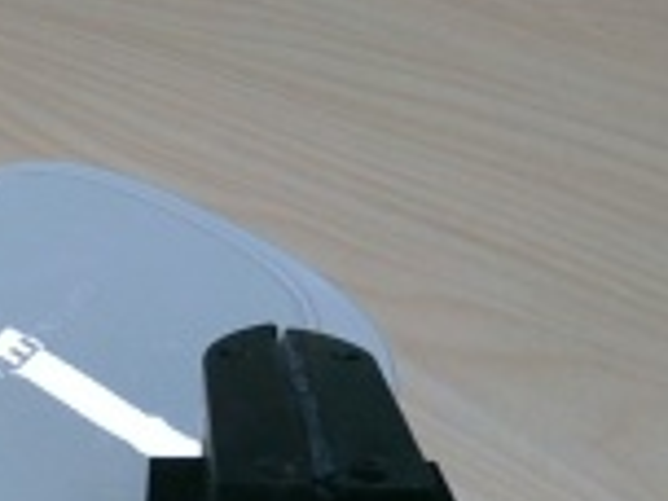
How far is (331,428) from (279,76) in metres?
0.298

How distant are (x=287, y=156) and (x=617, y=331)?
0.124 meters

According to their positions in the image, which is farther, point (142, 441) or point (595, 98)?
point (595, 98)

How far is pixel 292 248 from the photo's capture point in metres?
0.306

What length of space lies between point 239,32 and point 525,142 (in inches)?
4.91

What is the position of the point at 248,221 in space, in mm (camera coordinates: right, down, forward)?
(-29, -9, 312)

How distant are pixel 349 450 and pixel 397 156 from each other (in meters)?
0.262

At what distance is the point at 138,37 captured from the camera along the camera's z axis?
392mm

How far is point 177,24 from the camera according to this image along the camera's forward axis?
39.9 centimetres

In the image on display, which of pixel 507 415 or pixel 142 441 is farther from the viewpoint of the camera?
pixel 507 415

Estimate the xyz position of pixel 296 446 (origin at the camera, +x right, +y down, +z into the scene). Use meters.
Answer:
(-0.003, 0.017, 0.084)

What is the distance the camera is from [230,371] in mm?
96

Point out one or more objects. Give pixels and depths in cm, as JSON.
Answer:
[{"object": "white lid", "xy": [15, 415], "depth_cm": 9.8}]

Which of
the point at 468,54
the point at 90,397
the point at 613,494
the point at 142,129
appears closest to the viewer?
the point at 90,397

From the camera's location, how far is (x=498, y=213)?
32.0 centimetres

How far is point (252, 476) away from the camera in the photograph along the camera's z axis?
77 mm

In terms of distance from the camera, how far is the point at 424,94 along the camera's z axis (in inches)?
14.40

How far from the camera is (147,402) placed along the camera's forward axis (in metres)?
0.108
